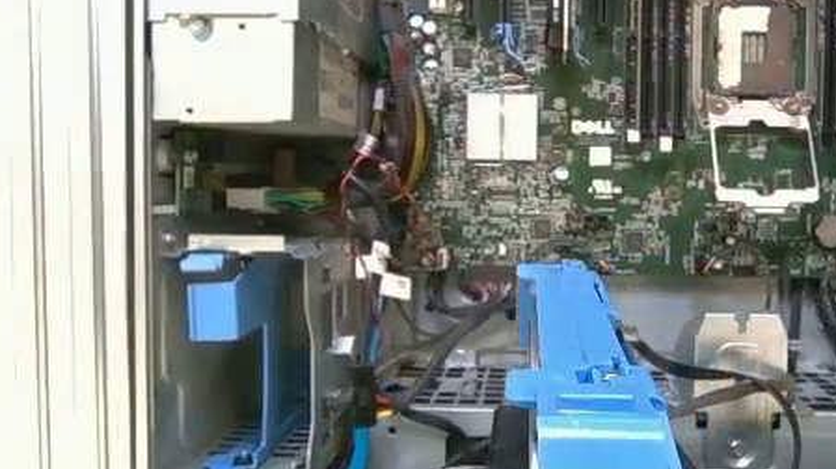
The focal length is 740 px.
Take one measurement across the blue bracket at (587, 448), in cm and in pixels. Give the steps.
True span ≈ 2.1 cm
Edge pixels: (537, 458), (671, 433)
Apparent span = √((671 - 537)² + (458 - 433)²) = 136 px
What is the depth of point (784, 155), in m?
0.471
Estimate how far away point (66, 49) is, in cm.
32.1
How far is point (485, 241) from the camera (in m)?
0.478
